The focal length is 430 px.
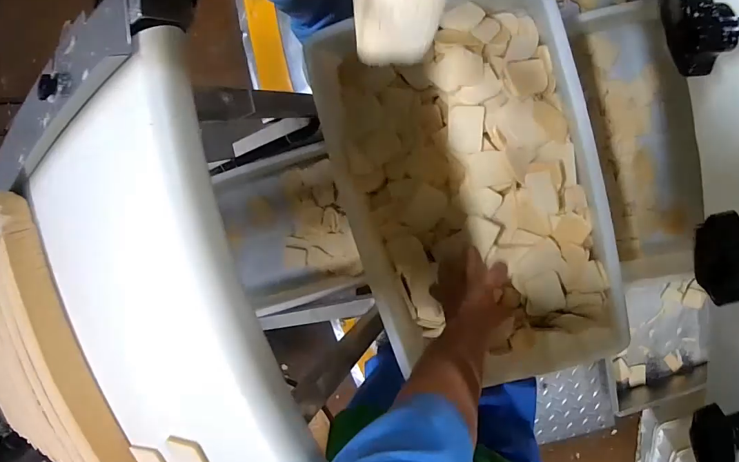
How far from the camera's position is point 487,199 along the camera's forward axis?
0.67 meters

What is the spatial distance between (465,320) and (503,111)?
32.8cm

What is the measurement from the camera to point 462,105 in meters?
0.62

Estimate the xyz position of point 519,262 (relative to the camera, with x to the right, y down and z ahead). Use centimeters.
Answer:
(24.4, 5.3, 66.4)

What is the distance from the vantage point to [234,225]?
120.4cm

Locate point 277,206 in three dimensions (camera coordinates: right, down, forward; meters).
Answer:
(-0.276, -0.072, 1.239)

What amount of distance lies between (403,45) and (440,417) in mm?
274

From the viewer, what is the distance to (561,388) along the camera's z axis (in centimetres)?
108.0

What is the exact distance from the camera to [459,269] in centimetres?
64.4

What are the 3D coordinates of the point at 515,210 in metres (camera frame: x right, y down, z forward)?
(0.237, -0.034, 0.665)

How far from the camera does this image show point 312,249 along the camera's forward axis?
125.0 centimetres

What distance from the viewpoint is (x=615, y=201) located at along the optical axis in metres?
0.93

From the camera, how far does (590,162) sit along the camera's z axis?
557 millimetres

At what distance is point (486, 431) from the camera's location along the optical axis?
0.79m
